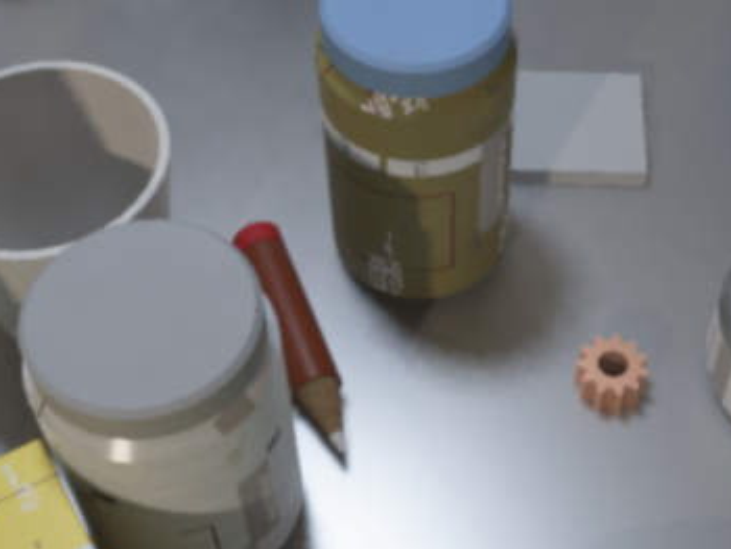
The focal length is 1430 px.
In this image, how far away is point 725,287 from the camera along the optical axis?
49.2 centimetres

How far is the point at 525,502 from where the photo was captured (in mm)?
482

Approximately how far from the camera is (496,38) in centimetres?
44.3

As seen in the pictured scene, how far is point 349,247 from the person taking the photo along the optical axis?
0.52 metres

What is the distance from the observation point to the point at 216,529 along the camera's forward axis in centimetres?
43.2

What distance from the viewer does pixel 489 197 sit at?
0.50 m

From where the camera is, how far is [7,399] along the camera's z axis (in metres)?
0.52
